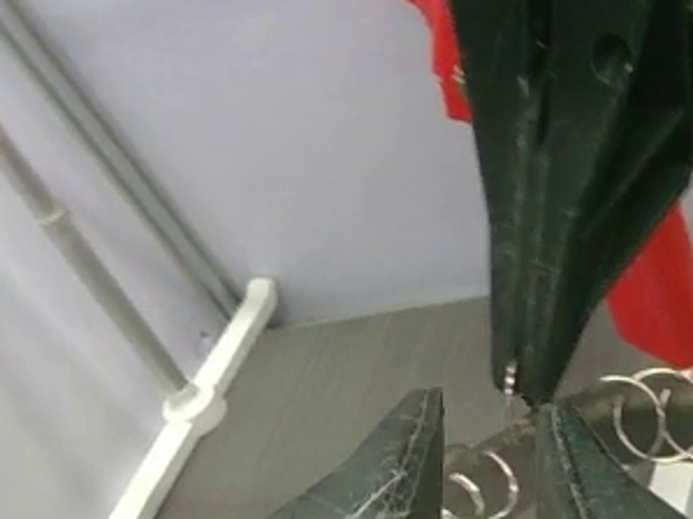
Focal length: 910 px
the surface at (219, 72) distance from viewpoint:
88.6 centimeters
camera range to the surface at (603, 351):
72.8 centimeters
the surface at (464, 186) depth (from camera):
87.6 centimeters
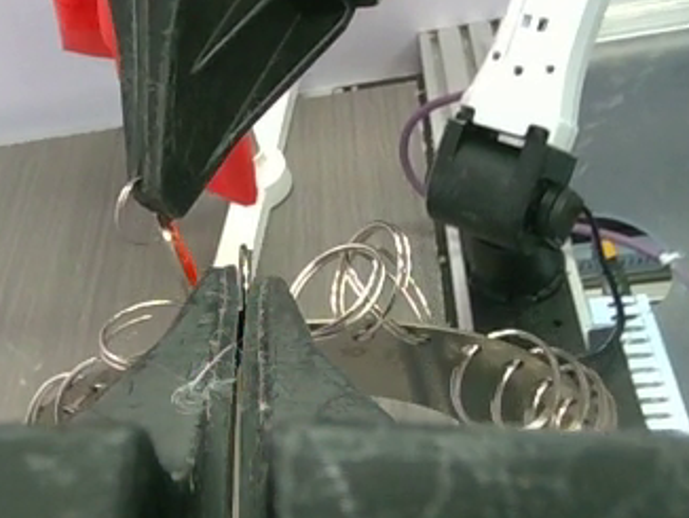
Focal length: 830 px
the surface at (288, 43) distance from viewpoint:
23.0 centimeters
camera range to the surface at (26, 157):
81.3 centimeters
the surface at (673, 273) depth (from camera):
60.5 centimeters
